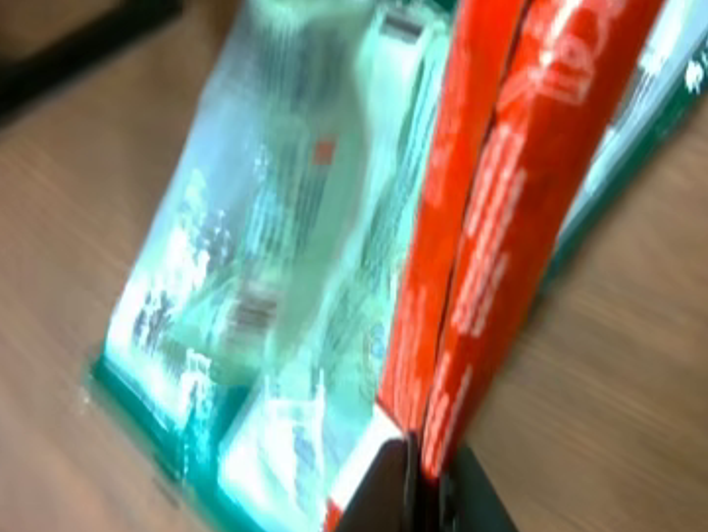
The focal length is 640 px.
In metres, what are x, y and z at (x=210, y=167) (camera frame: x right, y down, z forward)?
(-0.046, -0.032, 0.211)

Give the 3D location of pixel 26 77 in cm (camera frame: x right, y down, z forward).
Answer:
(-6.7, -3.9, 13.6)

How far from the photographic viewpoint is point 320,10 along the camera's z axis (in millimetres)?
177

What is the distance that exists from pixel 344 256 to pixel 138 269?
102 mm

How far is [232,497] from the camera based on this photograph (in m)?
0.235

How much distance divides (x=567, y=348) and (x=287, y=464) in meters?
0.104

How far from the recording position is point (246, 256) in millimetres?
204

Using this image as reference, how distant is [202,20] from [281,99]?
0.068 metres

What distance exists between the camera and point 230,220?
20.7cm

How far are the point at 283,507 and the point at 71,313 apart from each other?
14.8 centimetres

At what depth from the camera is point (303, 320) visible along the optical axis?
0.633ft

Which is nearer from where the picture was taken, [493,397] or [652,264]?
[652,264]

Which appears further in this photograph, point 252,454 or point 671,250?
point 252,454

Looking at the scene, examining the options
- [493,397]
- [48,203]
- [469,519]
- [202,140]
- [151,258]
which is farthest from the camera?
[48,203]

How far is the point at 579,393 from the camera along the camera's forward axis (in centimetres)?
16.4

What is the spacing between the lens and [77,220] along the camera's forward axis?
0.296m

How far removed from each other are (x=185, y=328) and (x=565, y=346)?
0.428ft

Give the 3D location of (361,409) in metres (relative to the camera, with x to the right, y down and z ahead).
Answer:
(0.003, 0.042, 0.191)

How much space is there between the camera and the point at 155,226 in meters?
0.249

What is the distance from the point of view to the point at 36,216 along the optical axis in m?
0.316

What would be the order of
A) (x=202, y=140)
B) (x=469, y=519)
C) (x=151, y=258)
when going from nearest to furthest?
(x=469, y=519) < (x=202, y=140) < (x=151, y=258)

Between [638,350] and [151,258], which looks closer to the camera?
[638,350]

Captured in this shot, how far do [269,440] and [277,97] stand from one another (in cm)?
11.3
